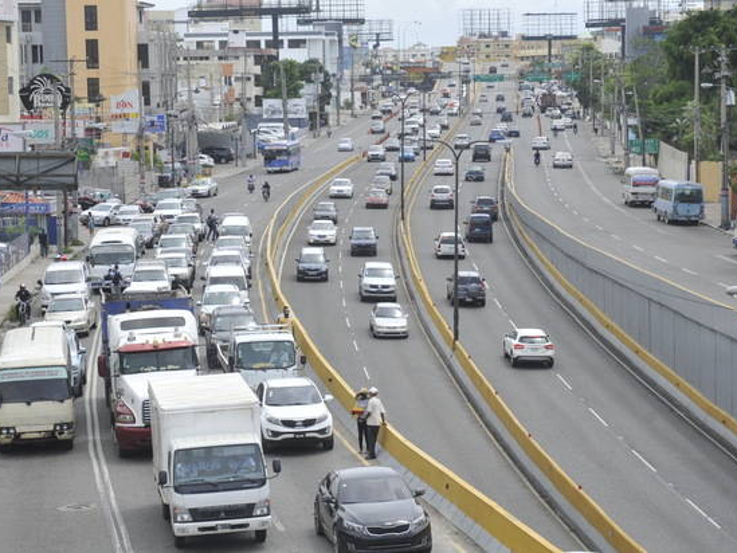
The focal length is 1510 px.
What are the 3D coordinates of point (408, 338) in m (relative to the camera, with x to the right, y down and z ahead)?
(1.48, 2.30, 55.49)

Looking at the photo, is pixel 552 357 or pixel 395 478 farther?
pixel 552 357

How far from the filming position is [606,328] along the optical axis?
56.0 m

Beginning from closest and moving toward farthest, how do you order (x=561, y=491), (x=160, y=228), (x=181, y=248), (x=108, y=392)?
(x=561, y=491) → (x=108, y=392) → (x=181, y=248) → (x=160, y=228)

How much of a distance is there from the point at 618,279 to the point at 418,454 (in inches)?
1012

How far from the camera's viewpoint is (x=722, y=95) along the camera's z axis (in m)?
79.6

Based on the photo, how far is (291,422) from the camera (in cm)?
3330

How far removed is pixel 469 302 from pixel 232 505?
127 ft

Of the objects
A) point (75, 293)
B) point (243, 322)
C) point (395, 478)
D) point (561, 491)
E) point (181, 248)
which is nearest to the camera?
point (395, 478)

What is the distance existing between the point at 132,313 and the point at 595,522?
46.3ft

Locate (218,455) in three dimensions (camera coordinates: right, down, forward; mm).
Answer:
(-2505, 2985, 25056)

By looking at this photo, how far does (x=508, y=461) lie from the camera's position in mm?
36690

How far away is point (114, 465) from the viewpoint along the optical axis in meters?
32.6

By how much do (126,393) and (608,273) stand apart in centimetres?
2746

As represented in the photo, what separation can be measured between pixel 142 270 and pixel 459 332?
1202 centimetres

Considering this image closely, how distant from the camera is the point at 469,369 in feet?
154

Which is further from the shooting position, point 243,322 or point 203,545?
point 243,322

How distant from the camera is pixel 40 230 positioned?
257 feet

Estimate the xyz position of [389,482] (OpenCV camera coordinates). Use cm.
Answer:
(35, 331, 2421)

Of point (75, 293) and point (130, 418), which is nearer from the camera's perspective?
point (130, 418)

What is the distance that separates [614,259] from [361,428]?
24755 mm

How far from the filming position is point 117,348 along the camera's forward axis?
3417 cm

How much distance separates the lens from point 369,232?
249 ft
